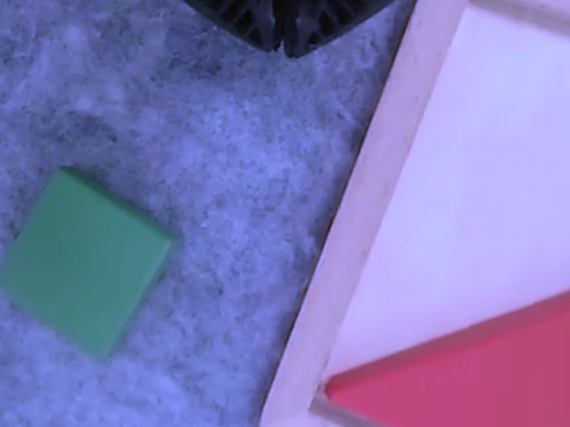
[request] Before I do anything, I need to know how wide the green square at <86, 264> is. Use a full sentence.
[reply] For the green square at <86, 264>, the width is 1.4 inches.
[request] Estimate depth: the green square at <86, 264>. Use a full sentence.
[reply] From where the picture was taken, the green square at <86, 264> is about 6.0 inches away.
